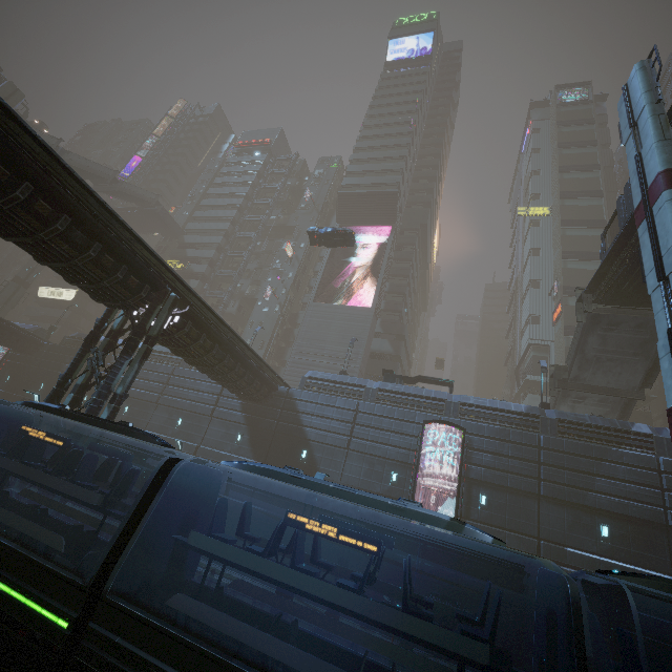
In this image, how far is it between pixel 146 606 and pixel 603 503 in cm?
2268

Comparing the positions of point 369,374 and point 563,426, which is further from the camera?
point 369,374

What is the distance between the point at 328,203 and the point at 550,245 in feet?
118

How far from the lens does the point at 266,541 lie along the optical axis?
8.41 m

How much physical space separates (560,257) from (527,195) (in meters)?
20.2

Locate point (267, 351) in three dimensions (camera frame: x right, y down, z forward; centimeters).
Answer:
(-948, 210, 4631)

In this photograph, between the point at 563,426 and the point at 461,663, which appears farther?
the point at 563,426

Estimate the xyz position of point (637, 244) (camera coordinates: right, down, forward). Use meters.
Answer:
(15.61, -4.75, 17.38)

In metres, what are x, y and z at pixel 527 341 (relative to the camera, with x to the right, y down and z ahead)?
(25.56, 0.77, 44.81)

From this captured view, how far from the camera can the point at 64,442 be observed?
8.67 meters

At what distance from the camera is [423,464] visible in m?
22.2

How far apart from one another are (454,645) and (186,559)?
647cm

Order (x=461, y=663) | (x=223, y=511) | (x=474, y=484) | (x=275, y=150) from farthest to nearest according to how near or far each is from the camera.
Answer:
(x=275, y=150), (x=474, y=484), (x=223, y=511), (x=461, y=663)

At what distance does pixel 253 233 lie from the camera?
55062mm

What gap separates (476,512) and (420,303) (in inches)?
2055

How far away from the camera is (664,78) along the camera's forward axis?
197 ft

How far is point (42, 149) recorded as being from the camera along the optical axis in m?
10.5

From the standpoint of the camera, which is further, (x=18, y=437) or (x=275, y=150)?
(x=275, y=150)

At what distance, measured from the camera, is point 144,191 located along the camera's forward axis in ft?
172

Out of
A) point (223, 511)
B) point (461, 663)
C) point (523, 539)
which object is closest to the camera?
point (461, 663)

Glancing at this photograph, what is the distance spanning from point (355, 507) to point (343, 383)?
1062 cm

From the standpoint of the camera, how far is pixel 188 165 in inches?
3110

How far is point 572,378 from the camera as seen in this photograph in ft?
83.5
